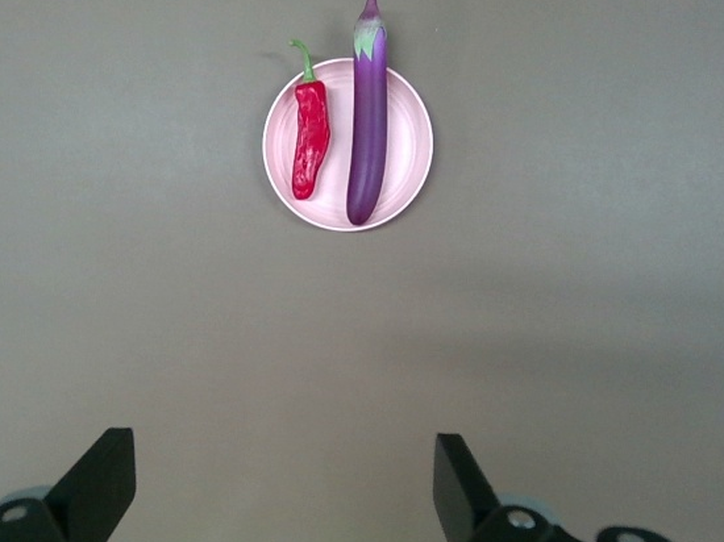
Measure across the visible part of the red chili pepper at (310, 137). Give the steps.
True size ≈ 15.3 cm
Edge pixels: (309, 58), (311, 193)
Apparent size = √((311 - 309)² + (193 - 58)²) = 135 px
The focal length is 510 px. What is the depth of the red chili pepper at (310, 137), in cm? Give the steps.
Depth = focal length × true size / apparent size = 510 × 15.3 / 135 = 57.8 cm
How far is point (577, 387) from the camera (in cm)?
64.2
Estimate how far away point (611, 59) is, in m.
0.591
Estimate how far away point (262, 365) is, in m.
0.663
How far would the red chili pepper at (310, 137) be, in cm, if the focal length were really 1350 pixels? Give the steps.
Depth = focal length × true size / apparent size = 1350 × 15.3 / 135 = 153.0 cm
